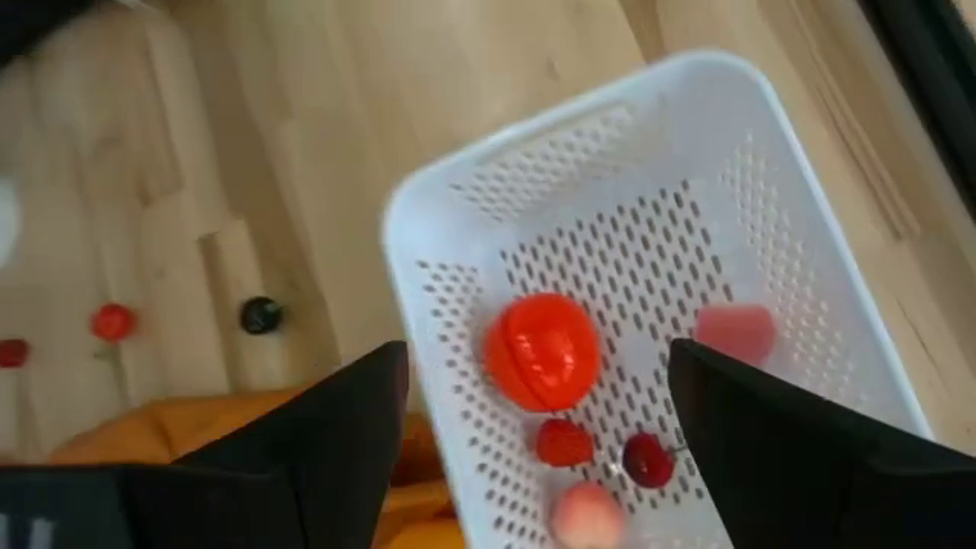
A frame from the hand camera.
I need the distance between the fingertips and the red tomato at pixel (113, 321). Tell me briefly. approx 14.0 inches
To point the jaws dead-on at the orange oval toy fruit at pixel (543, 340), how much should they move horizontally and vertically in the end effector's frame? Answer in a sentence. Go 0.3 inches right and 1.7 inches down.
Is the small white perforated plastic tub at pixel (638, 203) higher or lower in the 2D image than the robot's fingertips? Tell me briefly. The small white perforated plastic tub at pixel (638, 203) is higher in the 2D image.
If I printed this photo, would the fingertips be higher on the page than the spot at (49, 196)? No.
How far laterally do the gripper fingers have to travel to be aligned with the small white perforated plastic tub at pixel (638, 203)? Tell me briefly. Around 2.3 inches right.
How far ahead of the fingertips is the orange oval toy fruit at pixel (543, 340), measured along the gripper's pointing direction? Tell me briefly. Around 3.6 inches to go.
